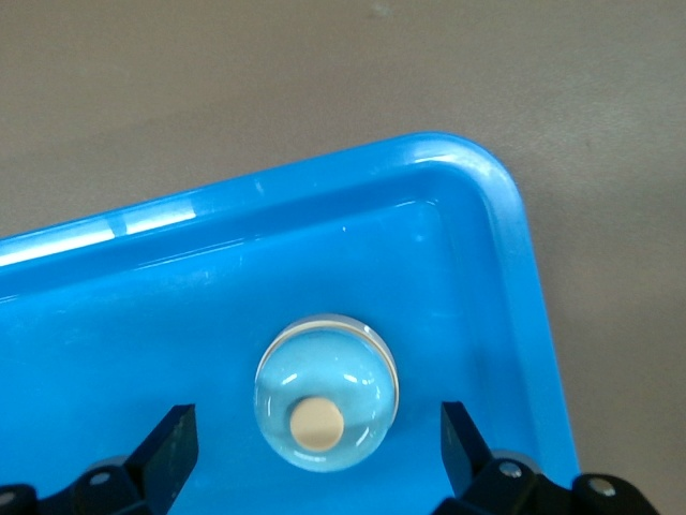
Find the distance between the blue bell seen at (325, 406) and point (129, 132). 152 mm
Tell me whether the blue bell seen at (325, 406) is closer to the camera than point (595, 394). yes
Does point (100, 108) lie beyond 460 mm of the camera? no
For this image, is point (161, 54) less than 100 mm away from the camera? no
Quick one: point (300, 416) or point (38, 57), which is farther out from the camera? point (38, 57)
Estimate depth: point (129, 132). 192 mm
What's the as-the-crow-flies distance from point (38, 57) to point (100, 108)? 37 mm
